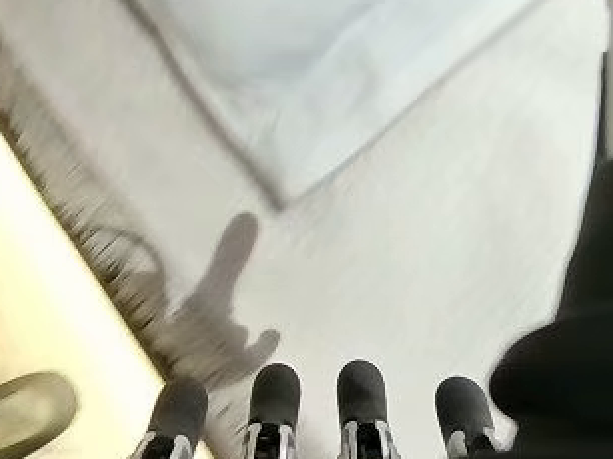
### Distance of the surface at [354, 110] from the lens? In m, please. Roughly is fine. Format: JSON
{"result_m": 0.33}

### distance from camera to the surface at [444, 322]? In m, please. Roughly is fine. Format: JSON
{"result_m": 0.35}

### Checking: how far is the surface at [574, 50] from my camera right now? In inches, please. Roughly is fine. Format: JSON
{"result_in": 12}

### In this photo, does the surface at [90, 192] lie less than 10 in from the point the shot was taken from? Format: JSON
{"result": false}

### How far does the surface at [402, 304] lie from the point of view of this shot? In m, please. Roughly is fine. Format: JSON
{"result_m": 0.35}

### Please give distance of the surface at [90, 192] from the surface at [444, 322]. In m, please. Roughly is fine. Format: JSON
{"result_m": 0.22}

